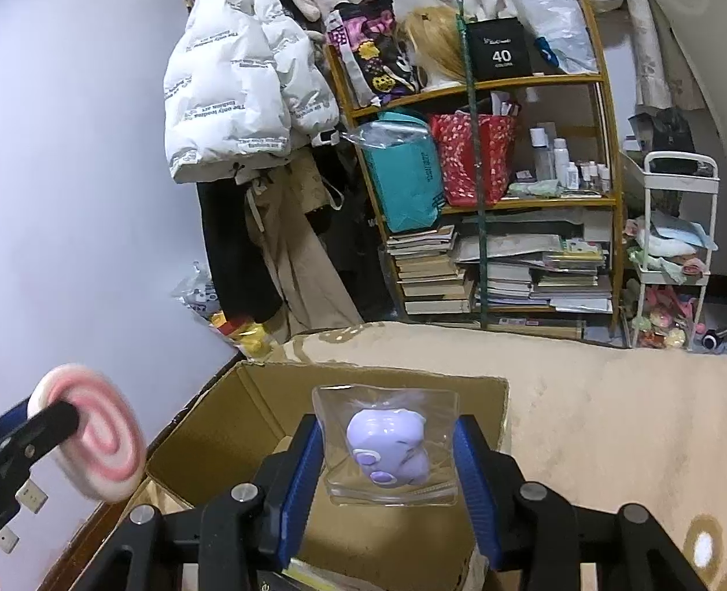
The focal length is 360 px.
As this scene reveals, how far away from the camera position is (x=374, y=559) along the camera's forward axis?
0.218 meters

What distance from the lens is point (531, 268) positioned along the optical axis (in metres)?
0.939

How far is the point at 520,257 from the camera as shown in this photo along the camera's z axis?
3.059 ft

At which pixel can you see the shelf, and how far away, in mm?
[483,85], 718 mm

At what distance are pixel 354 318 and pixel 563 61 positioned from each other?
95.5cm

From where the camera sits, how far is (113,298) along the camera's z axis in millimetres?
903

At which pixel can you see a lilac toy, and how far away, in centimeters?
(388,447), 11.6 centimeters

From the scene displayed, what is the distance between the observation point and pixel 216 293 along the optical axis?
3.376 feet

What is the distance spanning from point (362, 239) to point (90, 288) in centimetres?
88.4

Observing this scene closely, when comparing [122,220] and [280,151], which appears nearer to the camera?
[280,151]

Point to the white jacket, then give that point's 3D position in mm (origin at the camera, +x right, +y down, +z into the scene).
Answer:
(240, 82), at (-273, -471, 649)

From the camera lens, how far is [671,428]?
0.218 meters

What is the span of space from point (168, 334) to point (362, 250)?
2.316ft

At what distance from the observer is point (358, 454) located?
0.117 metres

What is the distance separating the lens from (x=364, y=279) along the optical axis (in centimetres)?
116.6

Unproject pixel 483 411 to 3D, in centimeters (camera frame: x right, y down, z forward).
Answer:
(8.1, 7.7, 22.2)

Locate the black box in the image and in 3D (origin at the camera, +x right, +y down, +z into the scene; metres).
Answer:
(501, 56), at (0.313, -0.589, 0.674)

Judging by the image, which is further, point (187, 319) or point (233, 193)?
point (187, 319)

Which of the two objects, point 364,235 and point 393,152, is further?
point 364,235

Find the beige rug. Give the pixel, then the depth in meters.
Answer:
[651, 424], 0.233 meters

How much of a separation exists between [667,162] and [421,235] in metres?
0.674

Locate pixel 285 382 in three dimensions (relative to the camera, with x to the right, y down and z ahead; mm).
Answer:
(-69, 75, 302)
